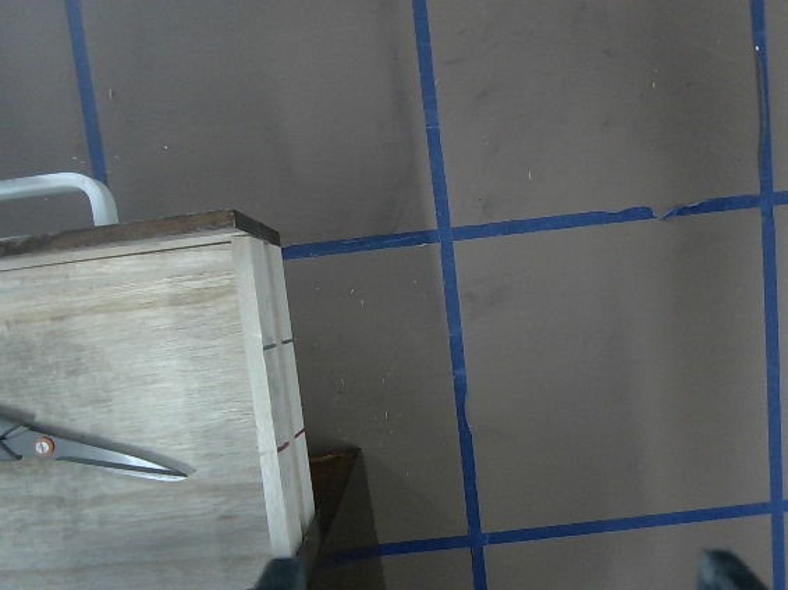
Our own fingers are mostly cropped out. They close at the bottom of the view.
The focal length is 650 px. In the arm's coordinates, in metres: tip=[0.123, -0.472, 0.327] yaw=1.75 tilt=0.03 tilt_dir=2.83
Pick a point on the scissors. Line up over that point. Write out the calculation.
Scissors: at (22, 441)
Going straight down, the gripper lands at: (461, 379)
Error right in the image ≈ -0.251 m
Error up in the image ≈ -0.009 m
Image right, in the arm's axes = (cos(yaw), sin(yaw)) = (cos(1.75), sin(1.75)) = (-0.178, 0.984)
Image up, in the arm's axes = (-sin(yaw), cos(yaw)) = (-0.984, -0.178)
Move = error right × image right + error up × image up = -0.251 × (-0.178, 0.984) + (-0.009) × (-0.984, -0.178) = (0.054, -0.245) m
New position = tip + move = (0.123, -0.472) + (0.054, -0.245) = (0.177, -0.717) m
Length of the move = √(0.054² + (-0.245)²) = 0.251 m
Lined up before the move (within 0.02 m)? 0.251 ≥ 0.02, so no
